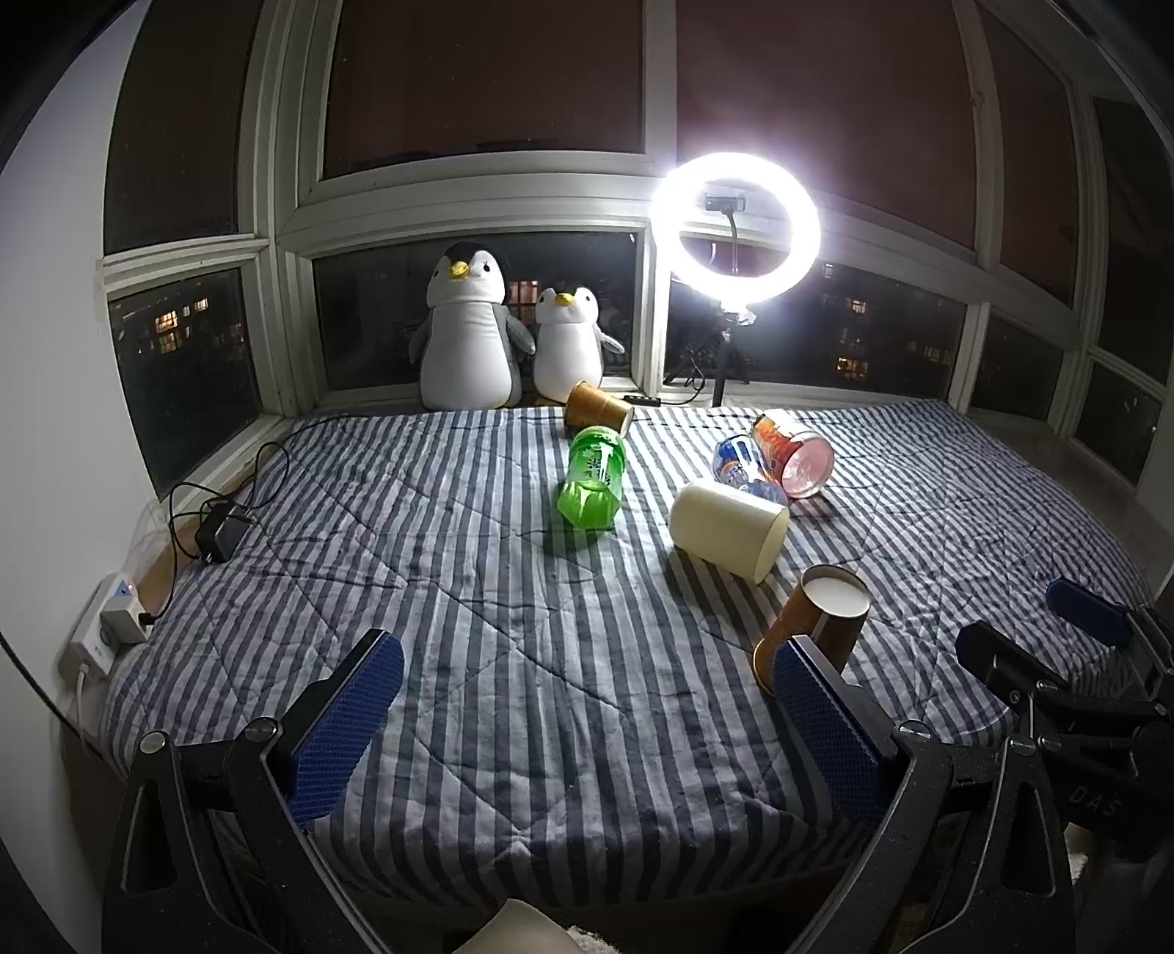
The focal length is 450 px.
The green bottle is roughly 2.1 inches across.
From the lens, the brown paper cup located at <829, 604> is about 9.8 inches away.
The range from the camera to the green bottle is 17.3 inches.
